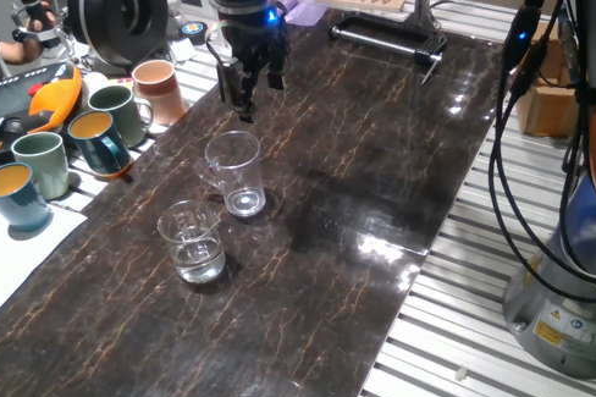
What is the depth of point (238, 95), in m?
0.752
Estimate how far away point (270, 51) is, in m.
0.776
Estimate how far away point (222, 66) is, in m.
0.725
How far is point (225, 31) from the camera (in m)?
0.724
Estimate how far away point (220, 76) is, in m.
0.735
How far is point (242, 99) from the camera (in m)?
0.769
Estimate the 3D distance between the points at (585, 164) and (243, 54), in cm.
44.3
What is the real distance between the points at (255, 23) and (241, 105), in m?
0.118
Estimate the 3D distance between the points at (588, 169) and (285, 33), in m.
0.473
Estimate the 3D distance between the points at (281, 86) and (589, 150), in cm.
48.2
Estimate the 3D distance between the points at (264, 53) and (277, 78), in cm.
7.3
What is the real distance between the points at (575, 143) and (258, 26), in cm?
40.7
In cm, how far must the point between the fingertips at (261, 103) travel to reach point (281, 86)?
4.4
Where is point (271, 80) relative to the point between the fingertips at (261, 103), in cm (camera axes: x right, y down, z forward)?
1.3, -3.9, 1.8
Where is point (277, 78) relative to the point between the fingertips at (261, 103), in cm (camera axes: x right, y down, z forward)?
2.3, -3.9, 1.0
